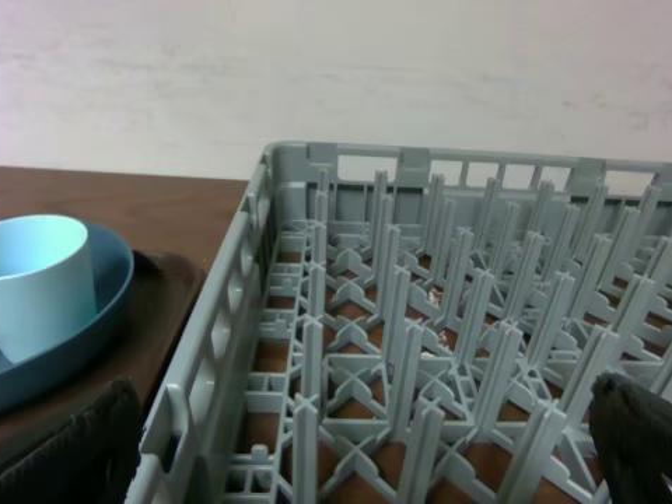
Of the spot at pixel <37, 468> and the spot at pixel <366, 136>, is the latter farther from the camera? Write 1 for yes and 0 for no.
1
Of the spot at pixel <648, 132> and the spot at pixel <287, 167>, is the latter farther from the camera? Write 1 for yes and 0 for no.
0
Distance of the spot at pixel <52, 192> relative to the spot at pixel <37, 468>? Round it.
58 centimeters.
